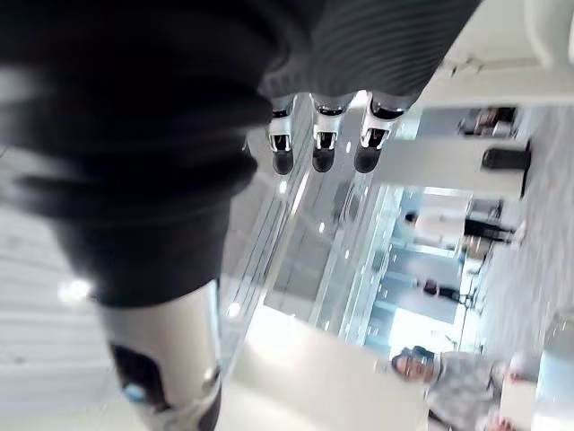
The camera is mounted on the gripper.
- Give the range difference of the surface at (204, 362) relative to the surface at (111, 213).
1) 2 centimetres
2) 5 centimetres
- 1
- Give the range difference of the surface at (278, 137) relative to the surface at (398, 50).
1) 9 centimetres
2) 6 centimetres
- 1
- What's the range from the camera to the surface at (199, 74)?
1) 5 centimetres
2) 8 centimetres
- 1
